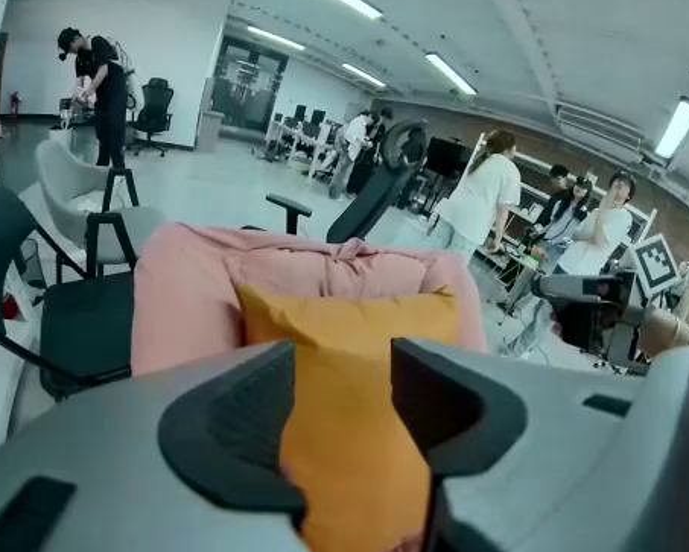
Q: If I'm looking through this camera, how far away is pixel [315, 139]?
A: Estimated at 3.51 m.
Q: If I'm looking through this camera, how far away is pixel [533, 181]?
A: Estimated at 3.04 m.
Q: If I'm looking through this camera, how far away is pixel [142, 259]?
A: Estimated at 0.21 m.
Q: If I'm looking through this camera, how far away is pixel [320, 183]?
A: Estimated at 4.05 m.
